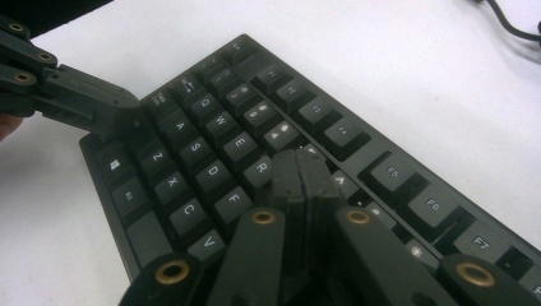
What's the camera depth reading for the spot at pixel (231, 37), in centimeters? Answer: 22.3 centimetres
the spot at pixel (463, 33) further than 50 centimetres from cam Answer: No
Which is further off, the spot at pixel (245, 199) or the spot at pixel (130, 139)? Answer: The spot at pixel (130, 139)
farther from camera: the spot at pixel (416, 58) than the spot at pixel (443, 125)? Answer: Yes
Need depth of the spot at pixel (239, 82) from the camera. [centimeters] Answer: 16.2 centimetres
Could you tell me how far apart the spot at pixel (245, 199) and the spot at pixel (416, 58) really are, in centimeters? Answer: 14.5 centimetres
